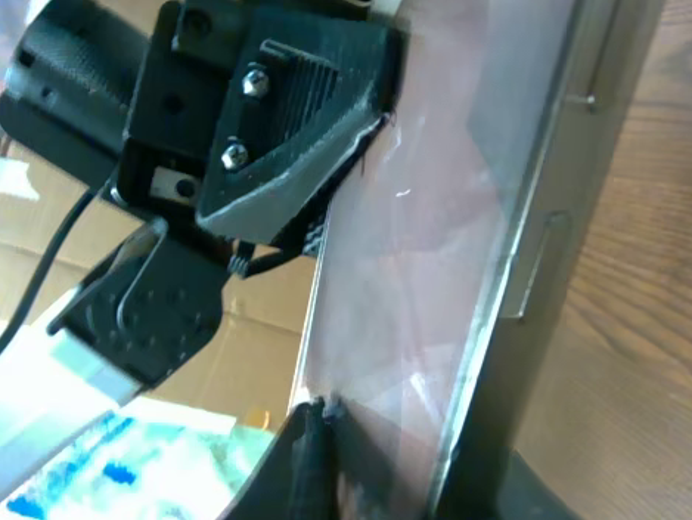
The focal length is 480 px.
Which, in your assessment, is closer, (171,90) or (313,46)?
(313,46)

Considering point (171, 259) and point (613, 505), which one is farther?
point (613, 505)

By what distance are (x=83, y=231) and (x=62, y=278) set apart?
7.7cm

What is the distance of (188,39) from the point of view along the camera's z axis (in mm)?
136

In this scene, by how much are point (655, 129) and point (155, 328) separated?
418 millimetres

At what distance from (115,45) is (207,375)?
77.0 cm

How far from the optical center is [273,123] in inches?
4.83

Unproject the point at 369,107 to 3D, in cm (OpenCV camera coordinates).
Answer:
(0.4, -2.8, 8.7)

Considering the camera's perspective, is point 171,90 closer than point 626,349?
Yes

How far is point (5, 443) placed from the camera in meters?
0.228

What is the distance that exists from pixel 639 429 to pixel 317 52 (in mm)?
346

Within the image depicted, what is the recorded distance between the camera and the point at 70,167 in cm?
21.2

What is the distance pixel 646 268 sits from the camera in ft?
1.179

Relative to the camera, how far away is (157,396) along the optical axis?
87.8 centimetres

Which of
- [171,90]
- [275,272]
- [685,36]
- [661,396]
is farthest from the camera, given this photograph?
[275,272]

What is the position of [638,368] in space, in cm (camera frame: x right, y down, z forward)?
(21.5, 8.0, 33.8)

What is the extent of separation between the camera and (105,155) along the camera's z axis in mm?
209

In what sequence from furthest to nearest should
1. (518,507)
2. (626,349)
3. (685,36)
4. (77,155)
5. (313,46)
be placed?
1. (685,36)
2. (626,349)
3. (77,155)
4. (313,46)
5. (518,507)

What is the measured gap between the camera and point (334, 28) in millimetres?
100

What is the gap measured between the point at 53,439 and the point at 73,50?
0.573 ft

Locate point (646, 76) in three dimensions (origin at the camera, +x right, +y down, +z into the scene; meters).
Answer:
(0.277, -0.169, 0.422)

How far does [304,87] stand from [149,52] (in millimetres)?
58

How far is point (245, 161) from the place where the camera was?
0.402 ft
